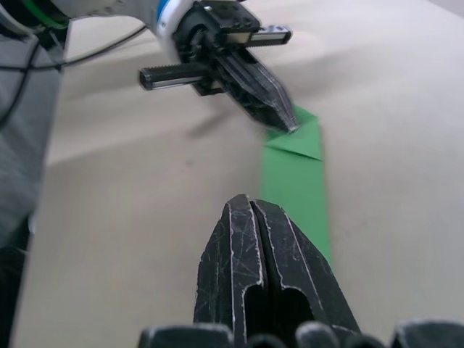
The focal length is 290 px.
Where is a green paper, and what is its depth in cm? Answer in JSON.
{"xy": [292, 181], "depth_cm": 16.5}
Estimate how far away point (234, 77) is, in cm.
18.6
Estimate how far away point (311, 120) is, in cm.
19.7
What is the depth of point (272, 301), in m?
0.060
